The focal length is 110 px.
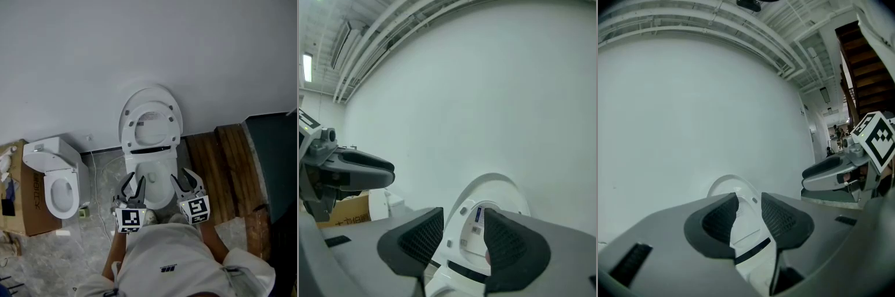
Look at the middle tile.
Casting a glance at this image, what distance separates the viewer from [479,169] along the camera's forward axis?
1.961ft

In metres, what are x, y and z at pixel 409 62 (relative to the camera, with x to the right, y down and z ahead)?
(-0.462, -0.984, 1.103)

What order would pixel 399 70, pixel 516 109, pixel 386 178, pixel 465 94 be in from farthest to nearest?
pixel 399 70 → pixel 465 94 → pixel 516 109 → pixel 386 178

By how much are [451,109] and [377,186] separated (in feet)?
2.269

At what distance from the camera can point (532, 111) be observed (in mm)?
465

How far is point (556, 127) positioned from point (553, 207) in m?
0.411

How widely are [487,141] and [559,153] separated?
15.05 inches

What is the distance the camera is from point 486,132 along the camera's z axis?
1.950ft

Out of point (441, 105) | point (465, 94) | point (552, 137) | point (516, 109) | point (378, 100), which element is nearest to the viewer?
point (552, 137)

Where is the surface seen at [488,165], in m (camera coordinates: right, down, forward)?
(0.224, 0.093, 0.571)

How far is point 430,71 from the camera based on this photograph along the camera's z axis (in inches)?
35.22

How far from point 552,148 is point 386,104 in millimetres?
1602

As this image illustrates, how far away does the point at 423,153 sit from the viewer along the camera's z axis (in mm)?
841

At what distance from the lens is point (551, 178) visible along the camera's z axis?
391 millimetres

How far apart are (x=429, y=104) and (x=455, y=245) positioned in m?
0.951

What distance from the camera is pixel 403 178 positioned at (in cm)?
95.5

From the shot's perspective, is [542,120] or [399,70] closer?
[542,120]

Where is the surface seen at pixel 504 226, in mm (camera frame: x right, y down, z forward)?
(37, 53, 58)

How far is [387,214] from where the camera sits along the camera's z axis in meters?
0.684

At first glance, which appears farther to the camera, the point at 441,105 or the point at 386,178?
the point at 441,105

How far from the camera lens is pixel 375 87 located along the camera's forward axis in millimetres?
1563

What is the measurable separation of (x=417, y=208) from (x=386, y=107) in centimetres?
117.6

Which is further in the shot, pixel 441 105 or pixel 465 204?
pixel 441 105
